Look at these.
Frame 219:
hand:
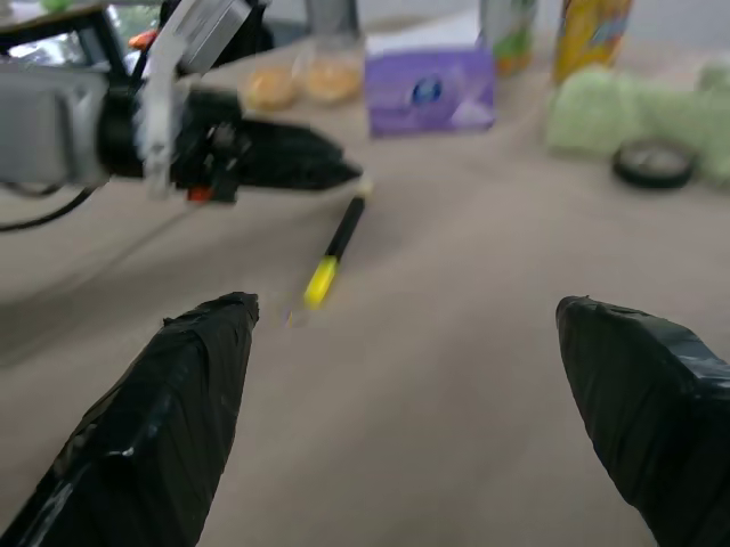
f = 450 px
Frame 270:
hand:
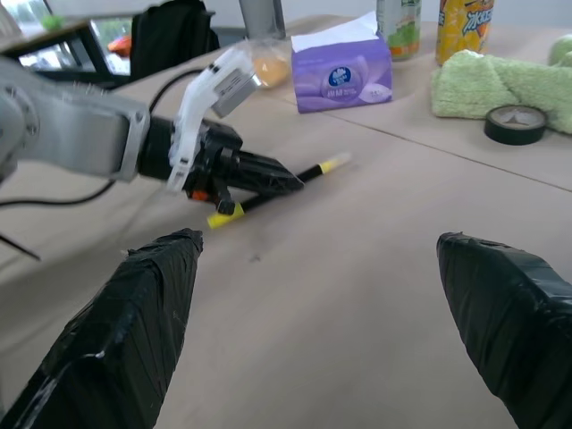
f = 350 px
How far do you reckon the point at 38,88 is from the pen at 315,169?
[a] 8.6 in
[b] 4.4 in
[a]
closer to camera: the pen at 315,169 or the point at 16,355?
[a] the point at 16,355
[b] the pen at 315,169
[a]
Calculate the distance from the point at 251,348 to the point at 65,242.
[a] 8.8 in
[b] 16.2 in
[a]
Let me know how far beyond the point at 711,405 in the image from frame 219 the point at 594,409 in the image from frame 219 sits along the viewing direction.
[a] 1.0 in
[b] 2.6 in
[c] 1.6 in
[a]
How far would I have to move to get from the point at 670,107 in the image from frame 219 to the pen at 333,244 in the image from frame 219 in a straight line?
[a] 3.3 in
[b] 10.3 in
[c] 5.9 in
[b]
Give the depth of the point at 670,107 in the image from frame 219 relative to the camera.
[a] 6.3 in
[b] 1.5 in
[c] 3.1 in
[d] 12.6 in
[d]
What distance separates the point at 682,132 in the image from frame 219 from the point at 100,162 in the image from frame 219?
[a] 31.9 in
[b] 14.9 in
[b]
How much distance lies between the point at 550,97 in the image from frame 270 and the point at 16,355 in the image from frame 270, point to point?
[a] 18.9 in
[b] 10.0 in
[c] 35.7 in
[a]
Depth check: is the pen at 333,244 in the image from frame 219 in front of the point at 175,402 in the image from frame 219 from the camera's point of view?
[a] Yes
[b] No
[b]
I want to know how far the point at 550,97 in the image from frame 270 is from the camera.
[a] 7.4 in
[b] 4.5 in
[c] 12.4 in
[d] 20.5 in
[c]
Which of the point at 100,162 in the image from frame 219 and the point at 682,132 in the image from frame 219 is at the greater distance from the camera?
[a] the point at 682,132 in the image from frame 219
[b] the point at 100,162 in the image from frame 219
[a]
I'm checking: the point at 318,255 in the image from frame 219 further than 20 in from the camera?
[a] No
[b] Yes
[a]
